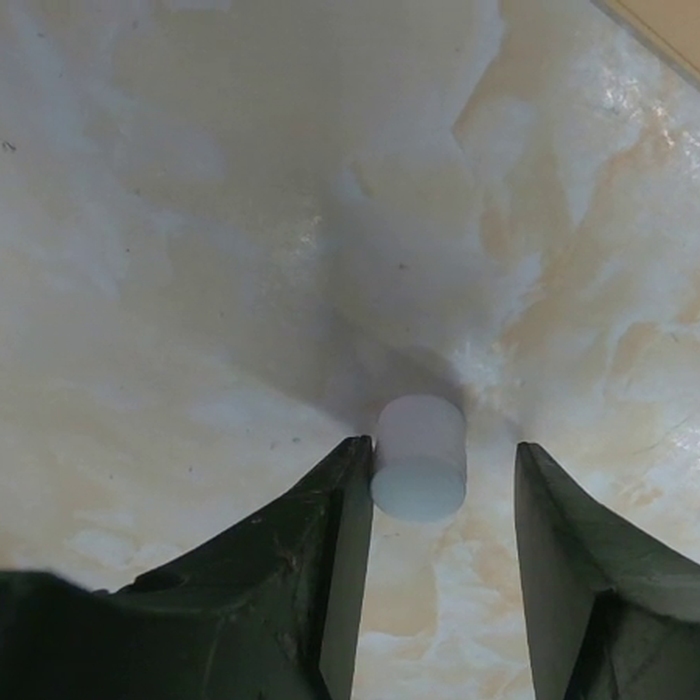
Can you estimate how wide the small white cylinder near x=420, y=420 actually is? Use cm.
Maybe 1.8 cm.
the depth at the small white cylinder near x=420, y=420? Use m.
Around 0.143 m.
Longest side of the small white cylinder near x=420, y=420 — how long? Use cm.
I'd say 2.7 cm.
